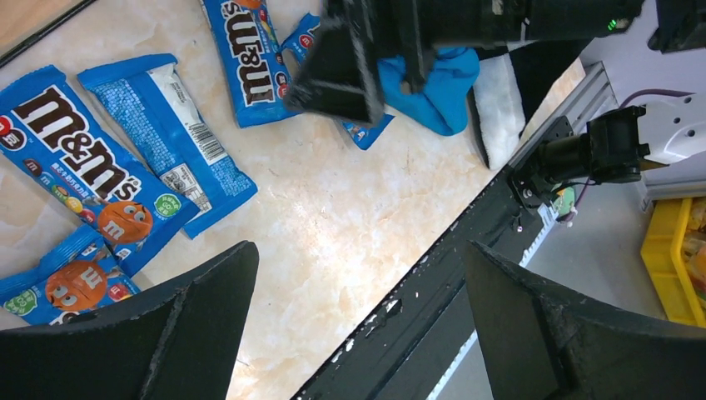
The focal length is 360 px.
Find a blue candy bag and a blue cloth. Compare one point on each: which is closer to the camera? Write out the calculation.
Blue candy bag: pixel (136, 85), depth ~ 25.1 cm
Blue cloth: pixel (435, 107), depth ~ 40.4 cm
Comparison: 25.1 < 40.4
Closer: blue candy bag
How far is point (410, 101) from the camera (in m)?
0.388
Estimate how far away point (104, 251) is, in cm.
23.0
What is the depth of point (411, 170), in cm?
40.9
